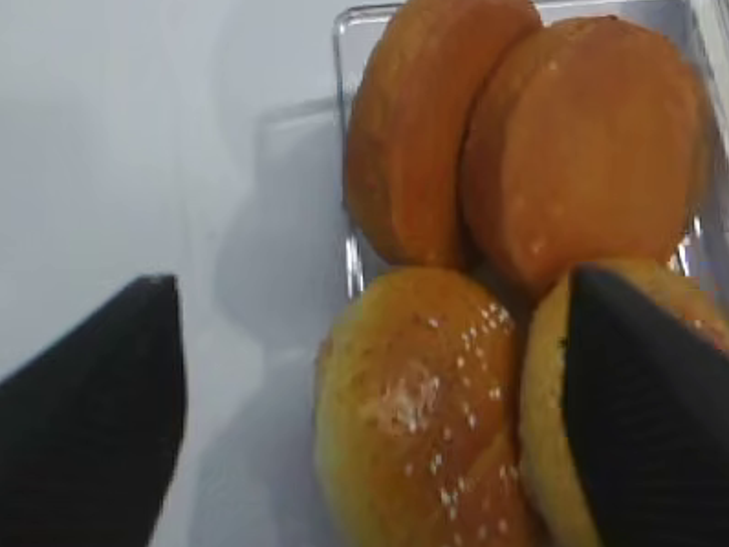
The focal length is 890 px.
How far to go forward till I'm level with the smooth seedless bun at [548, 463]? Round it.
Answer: 9 cm.
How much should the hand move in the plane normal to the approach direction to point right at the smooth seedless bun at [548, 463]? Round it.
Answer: Correction is 5 cm right and 9 cm down.
